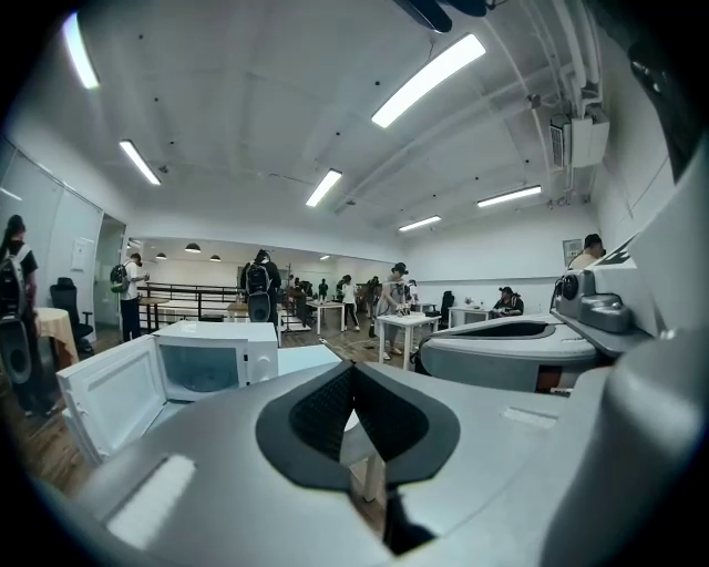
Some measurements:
Give the pixel coordinates of a microwave.
Answer: (217, 357)
Please compare pixel (242, 238) and pixel (328, 352) and say which is nearer to the camera.
Answer: pixel (328, 352)
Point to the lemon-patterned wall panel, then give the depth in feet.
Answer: no lemon-patterned wall panel visible
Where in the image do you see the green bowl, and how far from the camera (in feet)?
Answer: not in view
Camera distance of pixel (230, 187)?
Answer: 10.5 feet
